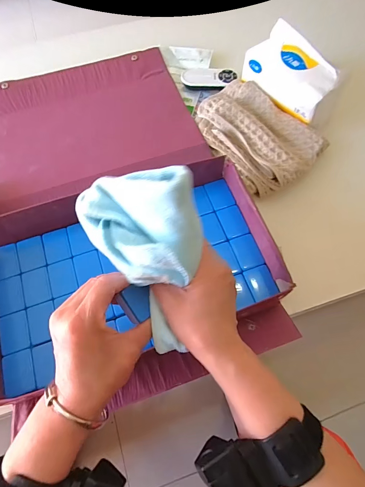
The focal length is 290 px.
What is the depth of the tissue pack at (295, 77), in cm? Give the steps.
Endpoints: (253, 46), (323, 98)
Physical span ≈ 14.9 cm
Span in the image = √((323 − 253)² + (98 − 46)²) = 87 px
Distance from the camera = focal length × physical span ÷ span in the image = 290 × 14.9 ÷ 87 = 49.7 cm
